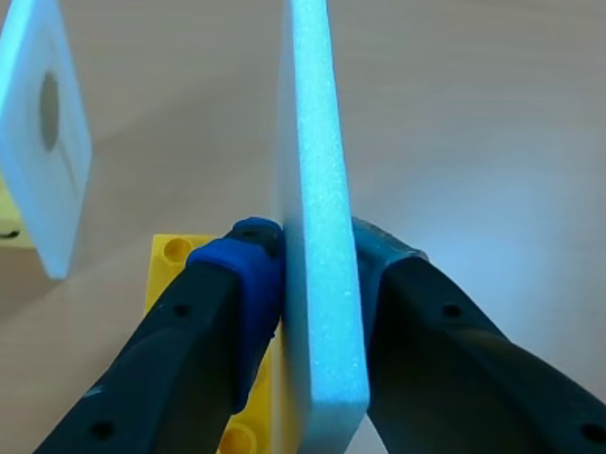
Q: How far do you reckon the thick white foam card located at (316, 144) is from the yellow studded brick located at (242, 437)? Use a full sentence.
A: The yellow studded brick located at (242, 437) lies at a distance from the thick white foam card located at (316, 144) of about 8.6 centimetres.
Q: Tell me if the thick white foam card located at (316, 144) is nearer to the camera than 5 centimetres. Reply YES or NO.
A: NO
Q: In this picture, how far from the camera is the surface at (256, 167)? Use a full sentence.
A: Measured from the camera, the surface at (256, 167) is 23.7 centimetres away.
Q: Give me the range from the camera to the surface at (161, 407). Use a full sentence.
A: From the viewpoint of this photo, the surface at (161, 407) is 7.2 centimetres away.
